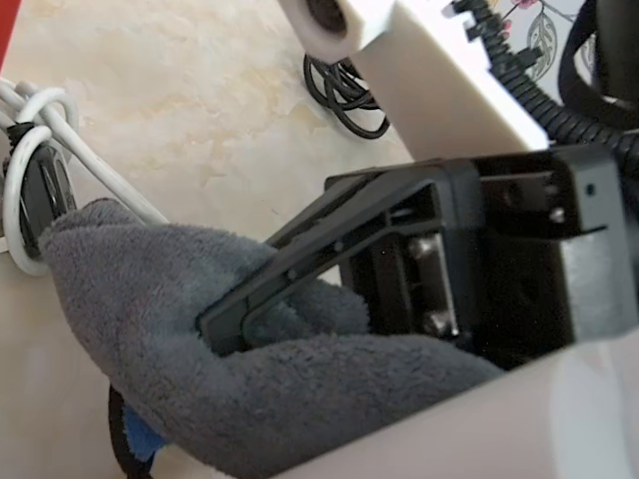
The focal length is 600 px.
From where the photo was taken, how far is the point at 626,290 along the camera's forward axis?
0.583 feet

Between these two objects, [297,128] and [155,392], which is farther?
[297,128]

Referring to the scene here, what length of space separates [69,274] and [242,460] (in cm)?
7.3

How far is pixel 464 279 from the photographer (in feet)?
0.605

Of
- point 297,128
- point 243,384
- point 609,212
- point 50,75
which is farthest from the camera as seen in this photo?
point 297,128

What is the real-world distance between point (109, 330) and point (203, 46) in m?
0.341

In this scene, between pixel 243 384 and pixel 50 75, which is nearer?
pixel 243 384

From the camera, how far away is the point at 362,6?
180 mm

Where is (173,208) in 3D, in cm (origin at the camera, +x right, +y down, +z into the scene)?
(-8.4, -1.7, 34.1)

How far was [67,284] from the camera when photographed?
0.174 meters

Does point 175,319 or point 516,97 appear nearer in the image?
point 175,319

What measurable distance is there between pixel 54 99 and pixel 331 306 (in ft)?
0.570

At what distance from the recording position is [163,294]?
0.545ft

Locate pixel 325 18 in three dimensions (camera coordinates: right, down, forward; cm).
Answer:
(0.0, -6.5, 19.5)

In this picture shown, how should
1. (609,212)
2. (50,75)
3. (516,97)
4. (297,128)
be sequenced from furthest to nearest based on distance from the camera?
(297,128), (50,75), (516,97), (609,212)

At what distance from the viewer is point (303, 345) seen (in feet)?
0.520

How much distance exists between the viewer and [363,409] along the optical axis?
0.148 m

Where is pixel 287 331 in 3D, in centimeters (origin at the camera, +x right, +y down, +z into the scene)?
(-1.1, 2.5, 18.0)

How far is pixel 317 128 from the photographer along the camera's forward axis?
0.508 metres

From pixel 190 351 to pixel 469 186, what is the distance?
0.288 ft

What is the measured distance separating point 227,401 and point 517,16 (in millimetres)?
749

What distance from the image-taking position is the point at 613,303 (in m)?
0.176

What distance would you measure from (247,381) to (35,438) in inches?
4.59
